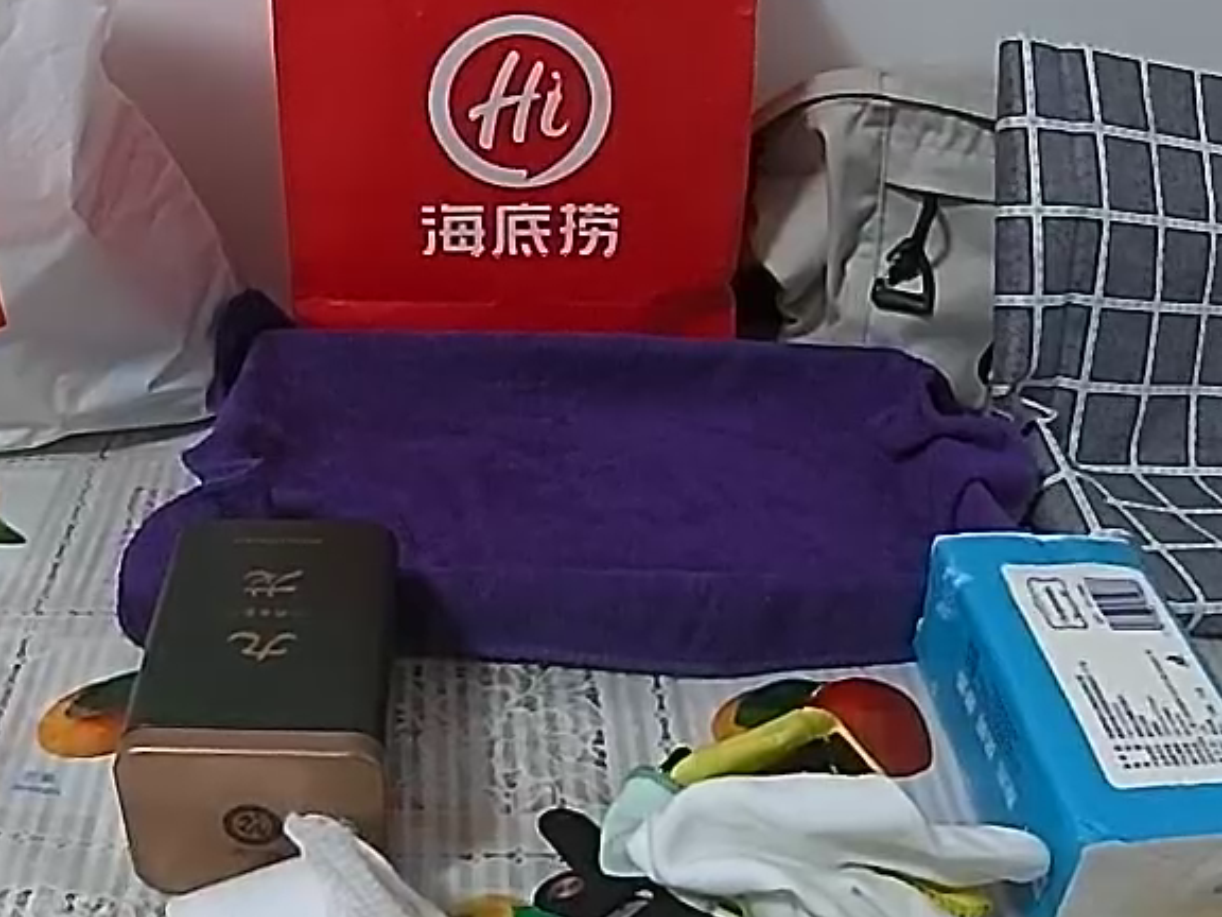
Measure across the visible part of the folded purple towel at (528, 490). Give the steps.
Actual size ≈ 35.4 cm
Edges: (184, 468), (1029, 524)
Size in the image = sqrt((1029 - 184)^2 + (524 - 468)^2) = 847 px
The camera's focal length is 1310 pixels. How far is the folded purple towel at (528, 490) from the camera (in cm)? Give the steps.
Distance from the camera = focal length * actual size / size in the image = 1310 * 35.4 / 847 = 54.8 cm
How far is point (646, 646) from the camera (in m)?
0.479
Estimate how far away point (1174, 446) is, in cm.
58.9
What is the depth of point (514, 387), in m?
0.633
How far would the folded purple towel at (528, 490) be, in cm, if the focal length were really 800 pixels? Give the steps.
Distance from the camera = focal length * actual size / size in the image = 800 * 35.4 / 847 = 33.4 cm
